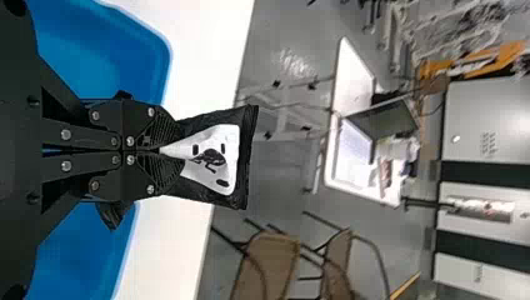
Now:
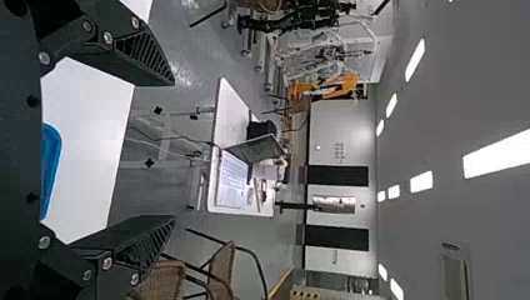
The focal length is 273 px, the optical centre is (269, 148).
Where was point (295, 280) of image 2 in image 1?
[421, 290]
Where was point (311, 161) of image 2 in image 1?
[447, 156]
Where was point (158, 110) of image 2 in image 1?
[276, 84]
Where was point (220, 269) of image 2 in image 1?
[336, 255]
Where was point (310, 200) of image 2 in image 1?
[444, 202]
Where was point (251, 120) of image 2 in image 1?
[376, 91]
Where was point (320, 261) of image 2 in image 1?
[457, 275]
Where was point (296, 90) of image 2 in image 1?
[429, 70]
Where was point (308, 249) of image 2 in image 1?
[439, 257]
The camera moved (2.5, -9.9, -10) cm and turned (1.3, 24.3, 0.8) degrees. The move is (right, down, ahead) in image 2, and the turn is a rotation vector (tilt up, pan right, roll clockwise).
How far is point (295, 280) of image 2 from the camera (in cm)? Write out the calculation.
Same point in image 1: (421, 290)
Lens distortion: small
Corrected for the turn = (421, 290) rotated by (-1.3, -24.3, -0.8) degrees = (295, 278)
Parallax in y = 278 − 280 = -2 px, too small to triangulate
Depth ≈ 838.0 cm
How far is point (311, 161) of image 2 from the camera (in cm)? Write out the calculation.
Same point in image 1: (447, 156)
Lens distortion: small
Corrected for the turn = (447, 156) rotated by (-1.3, -24.3, -0.8) degrees = (311, 159)
Parallax in y = 159 − 161 = -2 px, too small to triangulate
Depth ≈ 1027.0 cm
